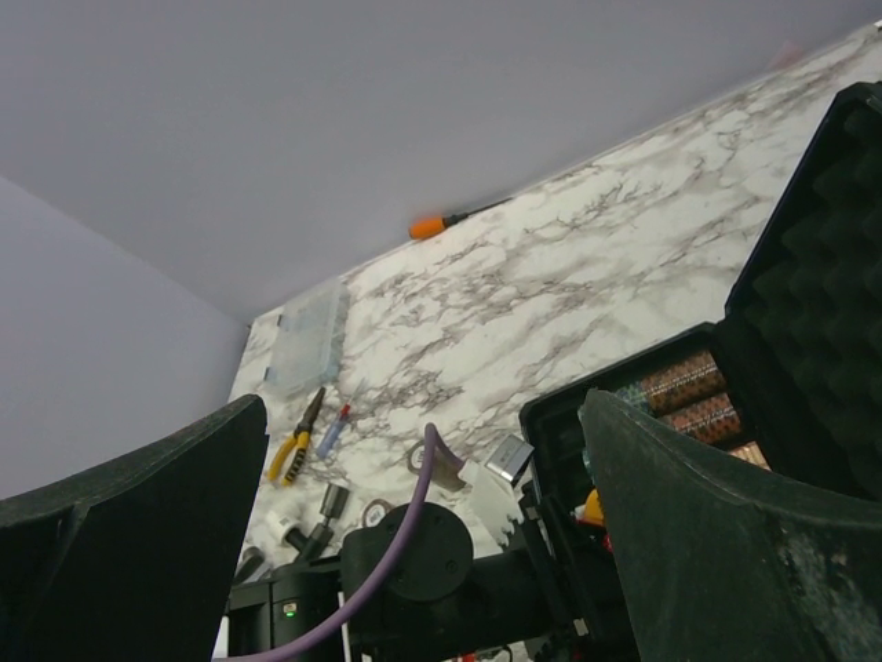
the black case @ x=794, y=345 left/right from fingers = Right: 279 mm
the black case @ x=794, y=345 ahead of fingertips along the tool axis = 180 mm
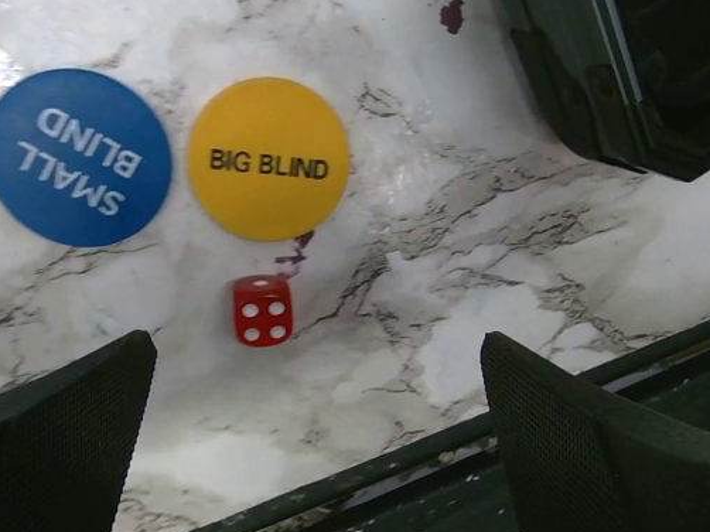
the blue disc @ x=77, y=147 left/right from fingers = Left: 66 mm
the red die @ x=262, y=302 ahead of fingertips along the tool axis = 17 mm
